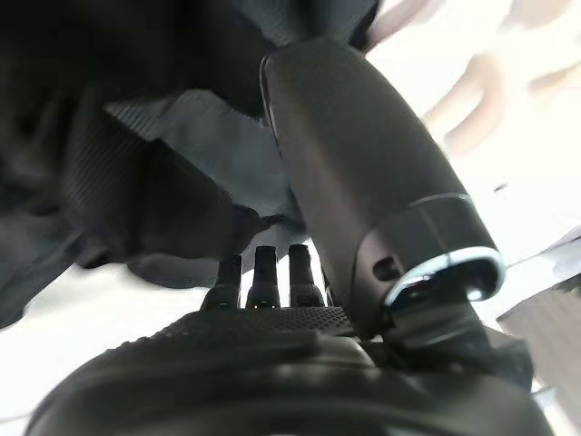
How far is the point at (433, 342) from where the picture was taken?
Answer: 50 mm
